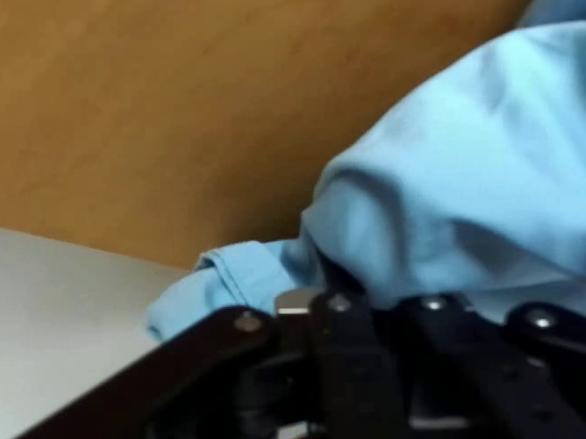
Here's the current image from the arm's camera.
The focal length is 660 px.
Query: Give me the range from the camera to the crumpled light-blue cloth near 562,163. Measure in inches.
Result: About 4.9in.
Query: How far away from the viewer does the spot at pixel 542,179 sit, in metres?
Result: About 0.125m.
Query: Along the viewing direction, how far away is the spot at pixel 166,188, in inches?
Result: About 8.9in.
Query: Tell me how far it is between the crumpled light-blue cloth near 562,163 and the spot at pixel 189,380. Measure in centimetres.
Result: About 7.8cm.
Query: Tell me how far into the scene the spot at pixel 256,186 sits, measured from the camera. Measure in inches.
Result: About 9.2in.
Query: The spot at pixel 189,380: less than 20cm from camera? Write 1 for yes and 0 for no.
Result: 1
